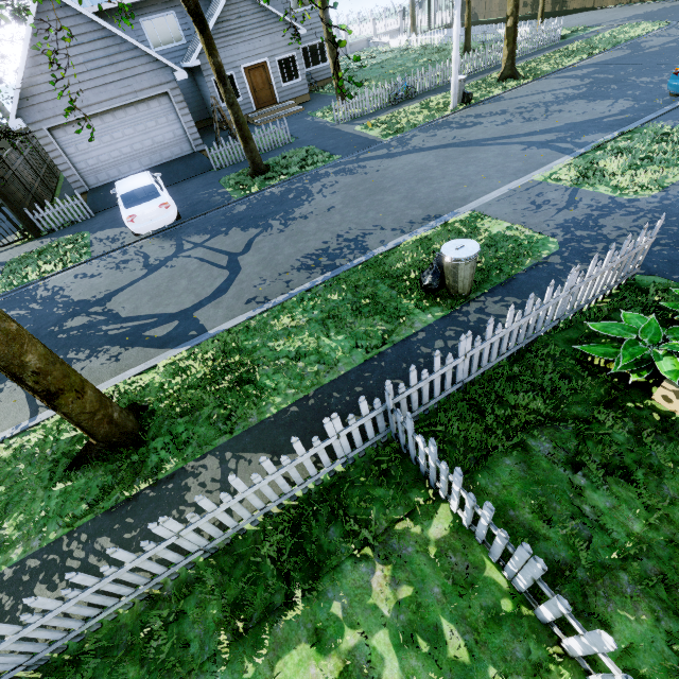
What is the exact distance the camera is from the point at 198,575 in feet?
13.1

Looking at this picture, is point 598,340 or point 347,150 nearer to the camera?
point 598,340

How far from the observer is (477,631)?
125 inches

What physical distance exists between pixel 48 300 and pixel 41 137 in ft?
27.9

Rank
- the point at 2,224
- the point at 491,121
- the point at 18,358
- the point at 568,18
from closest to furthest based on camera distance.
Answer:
the point at 18,358 → the point at 491,121 → the point at 2,224 → the point at 568,18

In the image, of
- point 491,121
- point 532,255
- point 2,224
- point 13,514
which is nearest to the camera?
point 13,514

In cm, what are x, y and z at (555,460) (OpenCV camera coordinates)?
(261, 147, 410)

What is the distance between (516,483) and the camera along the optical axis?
4000 millimetres

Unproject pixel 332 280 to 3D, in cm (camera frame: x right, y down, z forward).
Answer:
(-16, -139, 802)

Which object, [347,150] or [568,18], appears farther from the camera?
[568,18]

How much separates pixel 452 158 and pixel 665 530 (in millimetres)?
11581

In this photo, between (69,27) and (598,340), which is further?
(69,27)

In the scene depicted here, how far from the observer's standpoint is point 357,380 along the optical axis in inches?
222

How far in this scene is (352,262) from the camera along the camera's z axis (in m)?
8.41

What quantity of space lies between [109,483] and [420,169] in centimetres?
1198

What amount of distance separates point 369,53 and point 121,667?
135 ft

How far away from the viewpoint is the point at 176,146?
1603cm

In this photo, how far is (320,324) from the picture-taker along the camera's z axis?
22.6ft

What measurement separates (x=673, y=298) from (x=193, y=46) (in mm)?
24505

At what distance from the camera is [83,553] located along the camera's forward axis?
4512 mm

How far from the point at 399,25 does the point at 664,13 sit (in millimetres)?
23586

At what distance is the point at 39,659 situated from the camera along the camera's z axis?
3.67 meters

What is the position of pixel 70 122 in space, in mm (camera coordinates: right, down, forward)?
(-10979, -8857, 13859)
